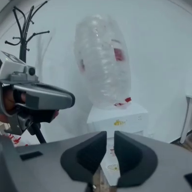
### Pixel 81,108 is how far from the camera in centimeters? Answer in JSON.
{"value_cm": 62.8}

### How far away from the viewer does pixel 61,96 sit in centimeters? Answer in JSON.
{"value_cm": 12.2}

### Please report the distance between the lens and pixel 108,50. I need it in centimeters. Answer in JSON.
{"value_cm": 27.9}

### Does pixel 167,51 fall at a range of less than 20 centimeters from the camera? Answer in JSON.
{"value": false}

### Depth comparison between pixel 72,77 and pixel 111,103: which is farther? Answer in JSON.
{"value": "pixel 72,77"}

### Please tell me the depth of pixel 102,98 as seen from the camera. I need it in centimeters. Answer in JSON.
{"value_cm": 35.5}

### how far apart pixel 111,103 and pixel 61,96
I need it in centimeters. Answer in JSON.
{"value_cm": 26.7}

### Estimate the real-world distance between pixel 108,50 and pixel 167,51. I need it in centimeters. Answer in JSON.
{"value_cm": 68.5}

